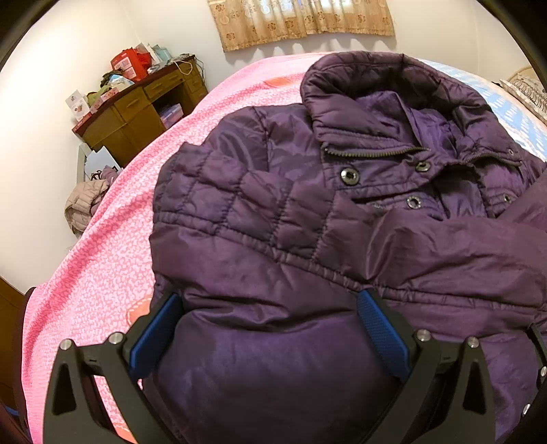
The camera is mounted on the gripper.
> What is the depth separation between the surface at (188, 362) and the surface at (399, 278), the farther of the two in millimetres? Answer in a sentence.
The front-to-back separation from the surface at (188, 362) back to the surface at (399, 278) is 20 mm.
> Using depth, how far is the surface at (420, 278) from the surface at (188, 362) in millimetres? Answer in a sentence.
A string stretched from the surface at (420, 278) to the surface at (188, 362) would measure 129 mm.
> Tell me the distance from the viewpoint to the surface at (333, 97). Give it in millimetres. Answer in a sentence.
The range from the camera to the surface at (333, 97) is 149 mm.
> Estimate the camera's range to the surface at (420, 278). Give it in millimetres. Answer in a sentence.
The surface at (420, 278) appears at a camera distance of 94 mm.
